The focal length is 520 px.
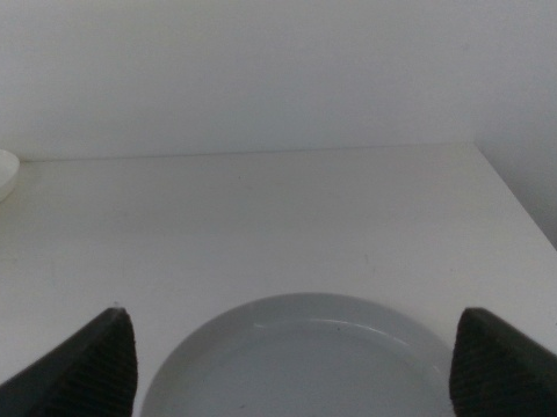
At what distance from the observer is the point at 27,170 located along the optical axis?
59.5 centimetres

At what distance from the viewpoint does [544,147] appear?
64.8 centimetres

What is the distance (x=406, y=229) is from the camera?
0.479 m

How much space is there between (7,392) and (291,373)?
10.53 inches

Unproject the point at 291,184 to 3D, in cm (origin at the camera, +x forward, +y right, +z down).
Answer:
(56.2, 1.4, -2.5)

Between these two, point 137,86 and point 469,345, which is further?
point 137,86

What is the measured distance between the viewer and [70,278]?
42.5cm

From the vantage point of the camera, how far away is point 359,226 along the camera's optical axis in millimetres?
487

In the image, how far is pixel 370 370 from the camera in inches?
13.10

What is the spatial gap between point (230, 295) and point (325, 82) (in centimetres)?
30.6

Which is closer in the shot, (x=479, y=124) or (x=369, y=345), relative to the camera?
(x=369, y=345)

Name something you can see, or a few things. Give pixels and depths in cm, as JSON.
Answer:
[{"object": "grey bowl", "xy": [299, 355], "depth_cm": 34.5}]

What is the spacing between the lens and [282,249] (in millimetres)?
456

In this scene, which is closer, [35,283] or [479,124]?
[35,283]

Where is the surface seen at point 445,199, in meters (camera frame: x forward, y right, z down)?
(0.527, 0.165, -0.009)

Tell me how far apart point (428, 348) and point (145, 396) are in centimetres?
17.4

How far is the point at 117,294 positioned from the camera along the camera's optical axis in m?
0.405

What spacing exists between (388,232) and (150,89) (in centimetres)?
32.3
